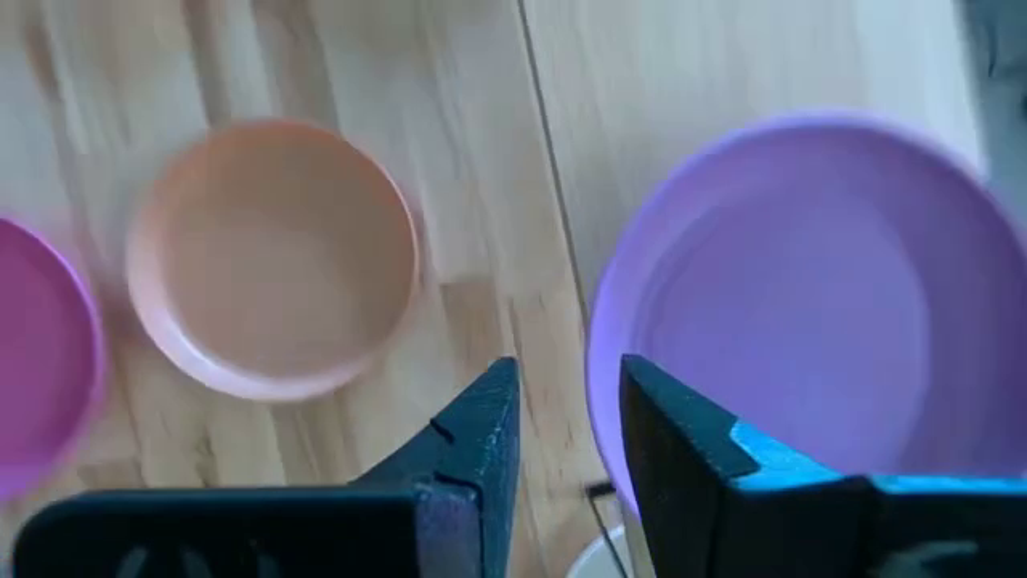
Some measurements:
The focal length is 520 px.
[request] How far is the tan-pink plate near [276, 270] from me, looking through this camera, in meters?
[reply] 0.357 m
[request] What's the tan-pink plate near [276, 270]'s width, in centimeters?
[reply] 18.1 cm
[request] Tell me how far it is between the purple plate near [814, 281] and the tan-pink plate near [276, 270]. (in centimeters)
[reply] 32.5 cm
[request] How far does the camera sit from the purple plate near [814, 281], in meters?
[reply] 0.232 m
